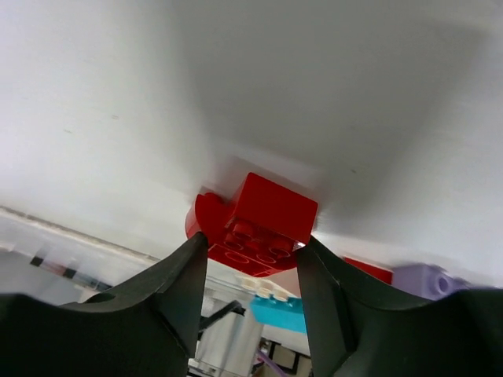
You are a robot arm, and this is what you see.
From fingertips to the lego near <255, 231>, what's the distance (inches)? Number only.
1.2

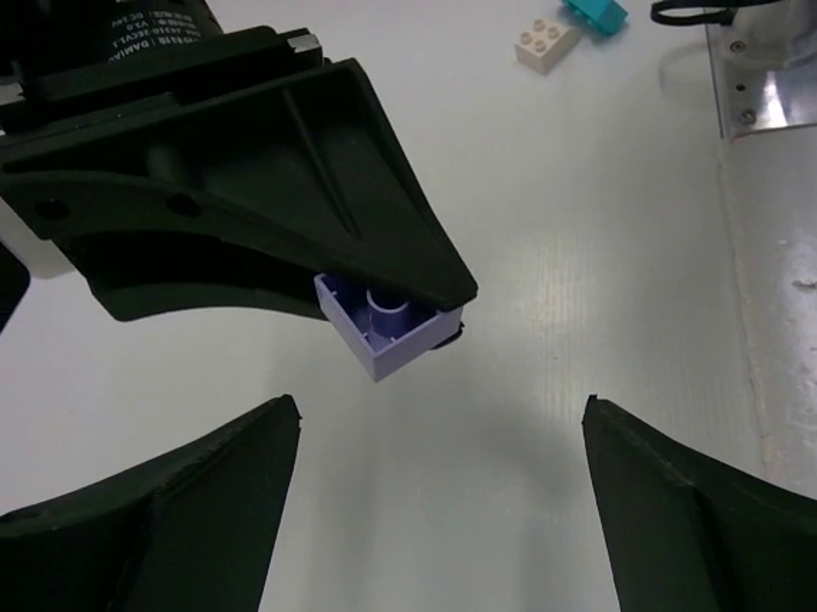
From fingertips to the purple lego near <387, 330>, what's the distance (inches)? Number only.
1.3

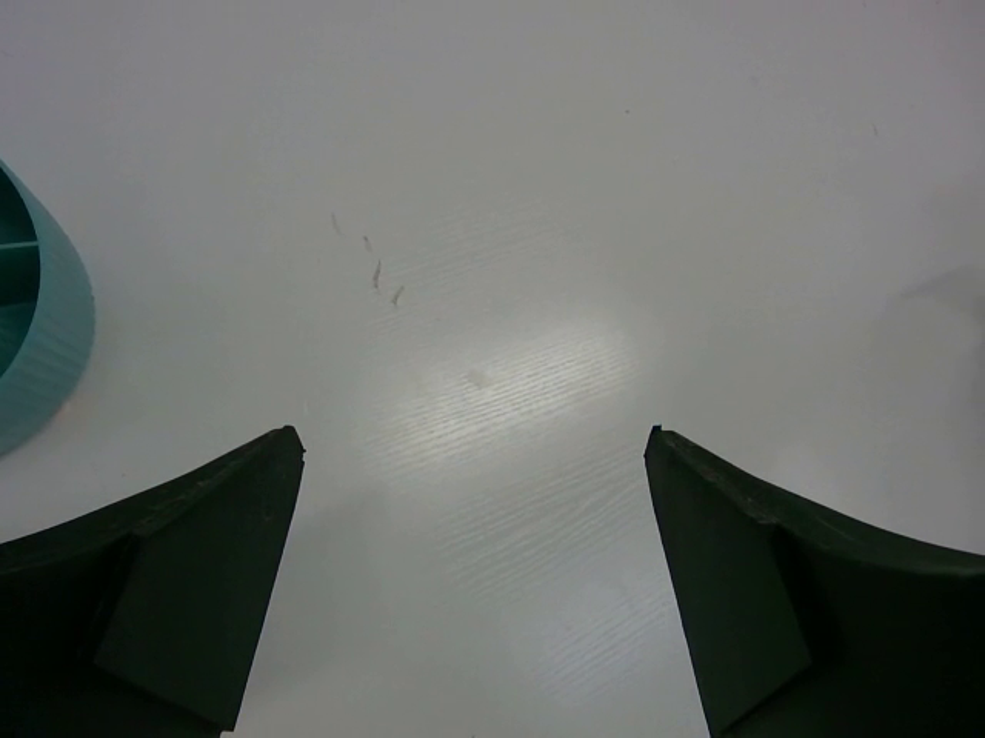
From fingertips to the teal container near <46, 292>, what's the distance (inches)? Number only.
7.5

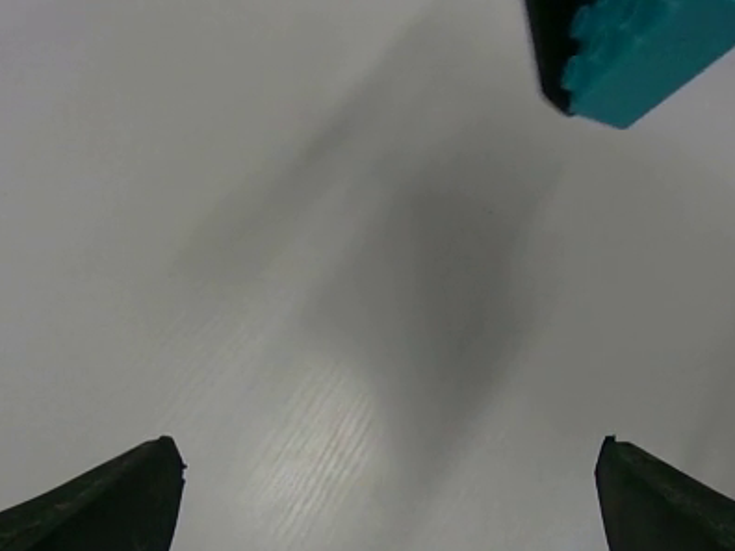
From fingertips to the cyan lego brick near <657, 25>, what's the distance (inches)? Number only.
4.6

